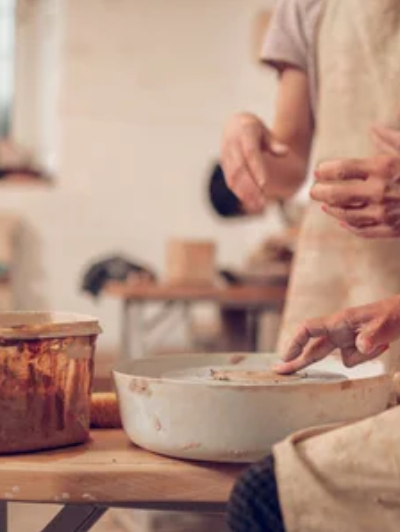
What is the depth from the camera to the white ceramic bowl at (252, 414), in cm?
106.2
